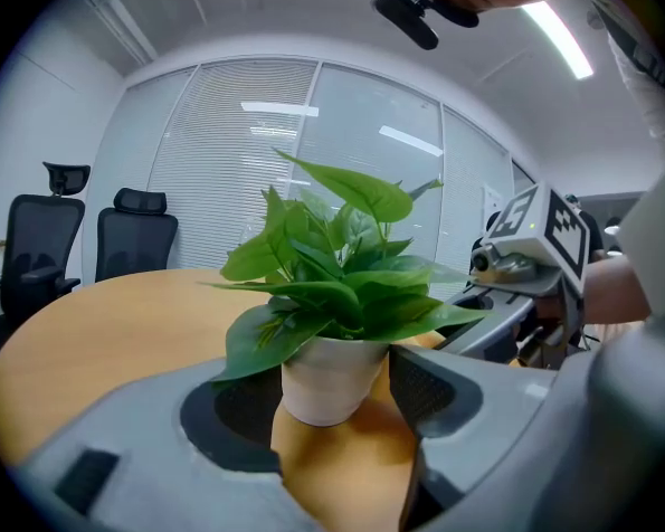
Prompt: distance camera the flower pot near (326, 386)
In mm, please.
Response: It's 80 mm away.

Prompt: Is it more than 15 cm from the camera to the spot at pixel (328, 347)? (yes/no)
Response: no

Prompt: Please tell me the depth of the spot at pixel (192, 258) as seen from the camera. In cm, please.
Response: Around 93.4 cm.

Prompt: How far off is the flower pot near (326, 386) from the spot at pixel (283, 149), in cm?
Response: Around 123.0 cm.

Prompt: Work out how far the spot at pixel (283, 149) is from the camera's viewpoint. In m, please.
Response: It's 0.942 m away.

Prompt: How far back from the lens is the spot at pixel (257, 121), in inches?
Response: It's roughly 35.1 in from the lens.

